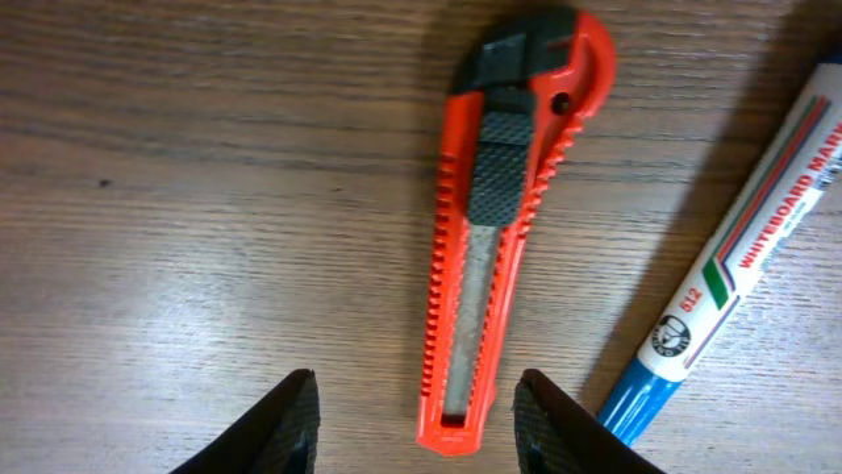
What is the depth gap between the gripper fingertips and the blue cap @ (641,393), along the approach direction only in centimetres?

Roughly 3.1 cm ahead of the tips.

To aim straight at the blue cap @ (641,393), how far up or down in the gripper's own frame should the gripper travel in centimetres?

Just 3.4 cm down.

Shift needed to aim at the marker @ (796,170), excluding any forward motion in centimetres?

Needs 9.1 cm to the right and 4.2 cm up to point at the marker.

What's the depth to the marker in centimetres?

The marker sits about 10.2 cm away.

